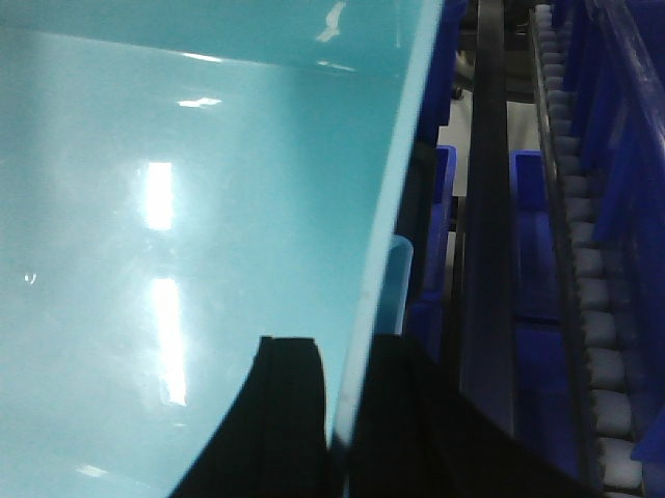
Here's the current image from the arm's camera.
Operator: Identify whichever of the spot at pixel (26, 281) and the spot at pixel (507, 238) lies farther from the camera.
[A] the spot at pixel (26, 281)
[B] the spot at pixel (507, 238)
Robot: B
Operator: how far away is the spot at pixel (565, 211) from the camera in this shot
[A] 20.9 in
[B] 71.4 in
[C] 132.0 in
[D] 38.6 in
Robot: A
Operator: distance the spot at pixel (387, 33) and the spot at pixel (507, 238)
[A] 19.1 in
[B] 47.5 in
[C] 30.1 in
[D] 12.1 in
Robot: D
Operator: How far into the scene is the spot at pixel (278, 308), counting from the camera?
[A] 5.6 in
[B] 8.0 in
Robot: B
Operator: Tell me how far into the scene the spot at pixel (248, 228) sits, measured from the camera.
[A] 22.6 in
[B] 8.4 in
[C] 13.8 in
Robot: B
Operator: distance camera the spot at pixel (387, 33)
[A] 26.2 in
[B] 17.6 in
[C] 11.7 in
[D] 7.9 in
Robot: D
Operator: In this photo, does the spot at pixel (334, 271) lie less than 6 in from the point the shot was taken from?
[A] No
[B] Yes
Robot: A
